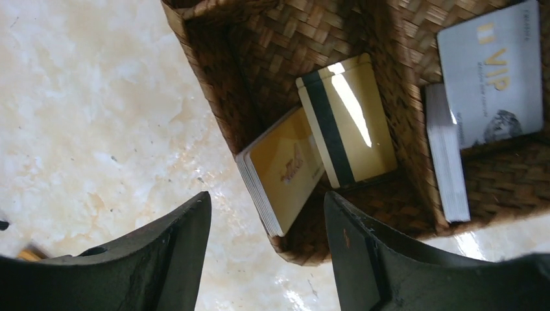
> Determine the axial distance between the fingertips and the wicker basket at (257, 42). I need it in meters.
Roughly 0.110m
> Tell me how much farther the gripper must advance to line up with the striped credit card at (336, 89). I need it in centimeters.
Roughly 8.7cm
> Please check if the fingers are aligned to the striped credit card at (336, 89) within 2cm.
No
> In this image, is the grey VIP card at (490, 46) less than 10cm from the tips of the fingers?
No
